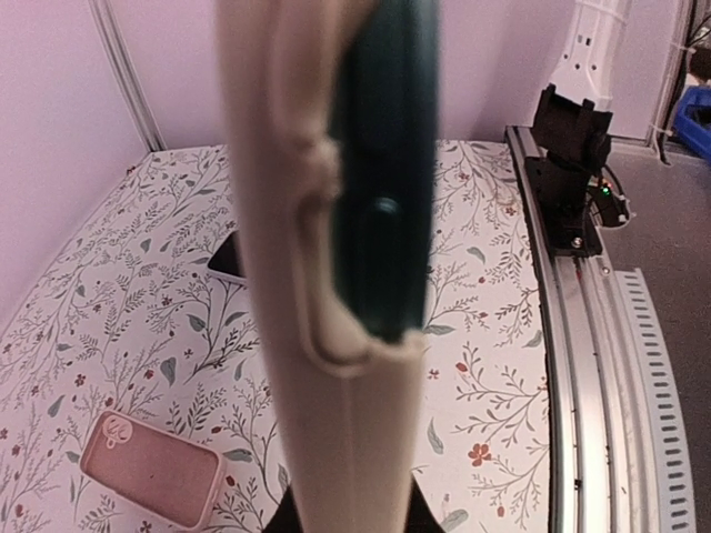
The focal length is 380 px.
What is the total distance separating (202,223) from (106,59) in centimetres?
46.2

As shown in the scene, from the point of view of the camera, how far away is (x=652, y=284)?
331 mm

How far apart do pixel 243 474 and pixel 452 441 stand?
0.552 feet

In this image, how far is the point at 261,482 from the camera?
259 mm

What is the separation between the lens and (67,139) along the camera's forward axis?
527 millimetres

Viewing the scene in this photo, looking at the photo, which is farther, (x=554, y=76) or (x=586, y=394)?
(x=554, y=76)

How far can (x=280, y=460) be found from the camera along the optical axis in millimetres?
271

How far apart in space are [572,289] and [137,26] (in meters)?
0.844

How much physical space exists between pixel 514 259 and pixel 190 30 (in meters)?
0.656

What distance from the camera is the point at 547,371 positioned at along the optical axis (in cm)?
29.5

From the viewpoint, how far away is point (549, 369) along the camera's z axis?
0.296 meters

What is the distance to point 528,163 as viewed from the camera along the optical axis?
0.495 meters

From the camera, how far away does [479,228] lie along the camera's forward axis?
16.84 inches

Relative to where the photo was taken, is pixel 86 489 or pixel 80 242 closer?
pixel 86 489

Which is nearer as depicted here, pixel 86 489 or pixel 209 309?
pixel 86 489

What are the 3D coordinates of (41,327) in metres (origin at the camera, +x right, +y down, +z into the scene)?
(-0.433, 0.092, 0.401)

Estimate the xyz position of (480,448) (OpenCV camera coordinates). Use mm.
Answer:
(100, 145, 258)

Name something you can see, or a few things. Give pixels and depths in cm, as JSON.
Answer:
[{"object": "cream rubbery phone case", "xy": [156, 471], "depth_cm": 26.3}]
